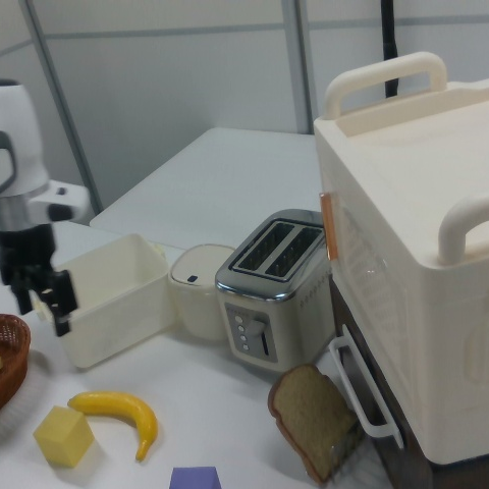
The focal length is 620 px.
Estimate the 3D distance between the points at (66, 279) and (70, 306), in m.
0.039
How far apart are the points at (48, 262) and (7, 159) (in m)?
0.169
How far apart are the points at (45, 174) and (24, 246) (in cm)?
9.5
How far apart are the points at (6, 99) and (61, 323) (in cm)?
30.7
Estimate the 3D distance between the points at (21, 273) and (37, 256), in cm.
5.9
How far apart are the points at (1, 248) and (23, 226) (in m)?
0.054
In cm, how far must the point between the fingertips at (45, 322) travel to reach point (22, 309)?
4.5
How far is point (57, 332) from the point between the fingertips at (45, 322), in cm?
4.9
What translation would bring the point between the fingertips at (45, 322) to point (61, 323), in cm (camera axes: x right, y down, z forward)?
3.4, -0.5, -5.1
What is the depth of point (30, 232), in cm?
79.4
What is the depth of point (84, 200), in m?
0.801
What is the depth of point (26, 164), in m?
0.753
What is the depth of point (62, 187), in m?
0.806
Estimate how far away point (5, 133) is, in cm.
71.4
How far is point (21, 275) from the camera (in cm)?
85.5
